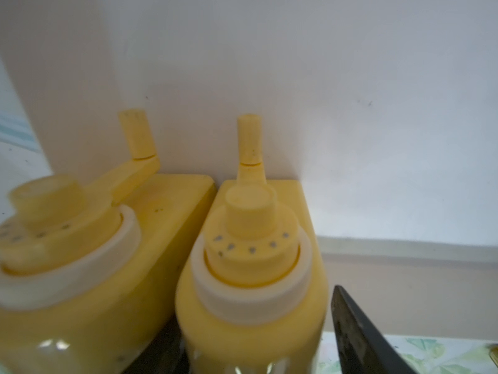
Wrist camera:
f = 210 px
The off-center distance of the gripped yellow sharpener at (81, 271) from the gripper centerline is 48 millimetres left.
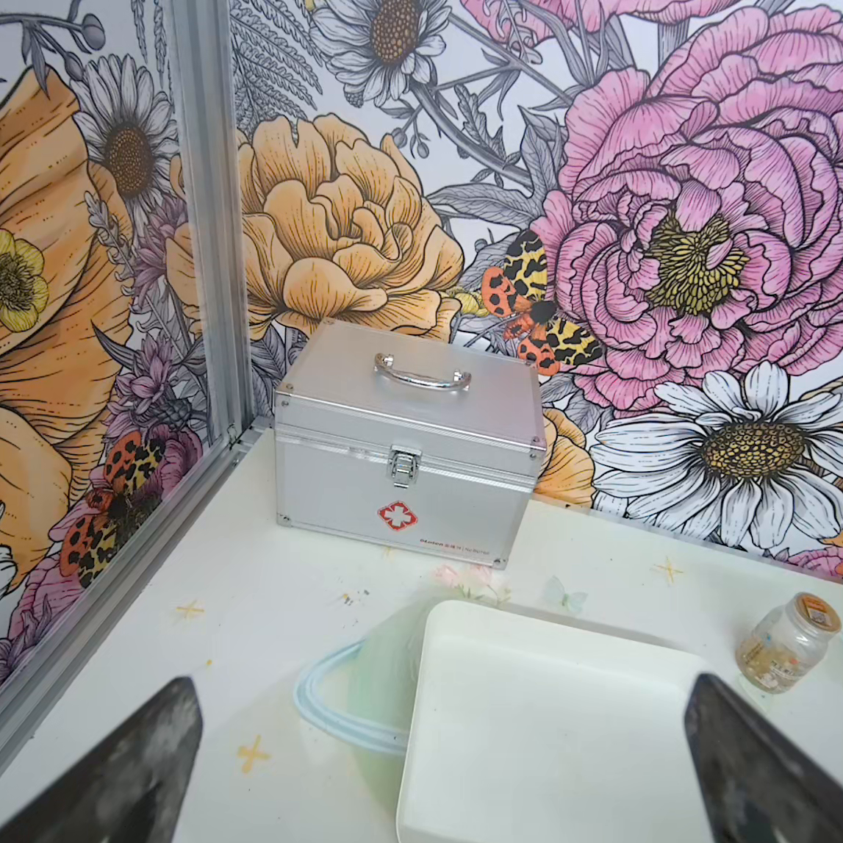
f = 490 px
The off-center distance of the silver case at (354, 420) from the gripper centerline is 87 millimetres left.
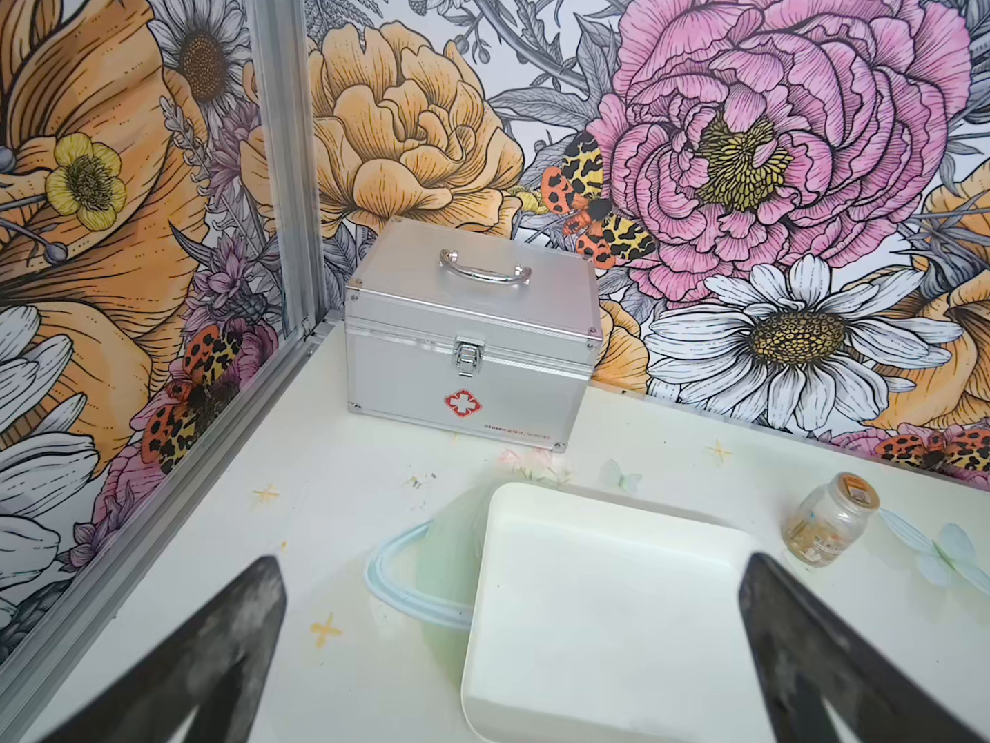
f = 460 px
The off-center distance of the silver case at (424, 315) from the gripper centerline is 91 millimetres left.
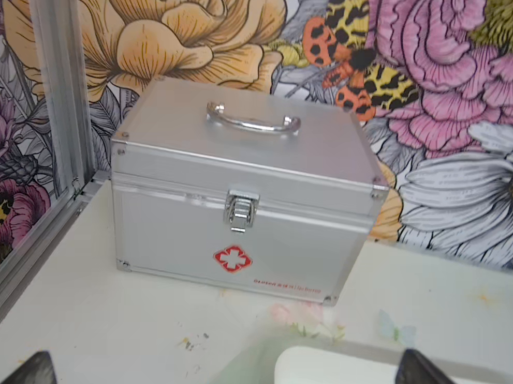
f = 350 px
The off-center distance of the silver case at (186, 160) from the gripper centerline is 39 millimetres left.
